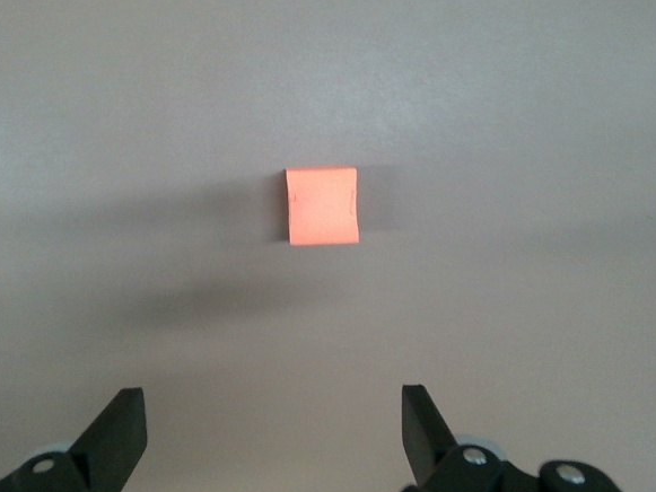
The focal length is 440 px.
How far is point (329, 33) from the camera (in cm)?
39.1
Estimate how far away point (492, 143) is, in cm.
41.2
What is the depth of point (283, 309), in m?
0.439
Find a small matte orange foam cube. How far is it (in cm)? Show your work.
Pixel: (321, 193)
Edges: (320, 167), (323, 243)
Apparent size = sqrt((323 - 320)^2 + (243 - 167)^2) = 76 px
Actual size ≈ 6.7 cm
Depth = focal length * actual size / apparent size = 440 * 6.7 / 76 = 38.8 cm
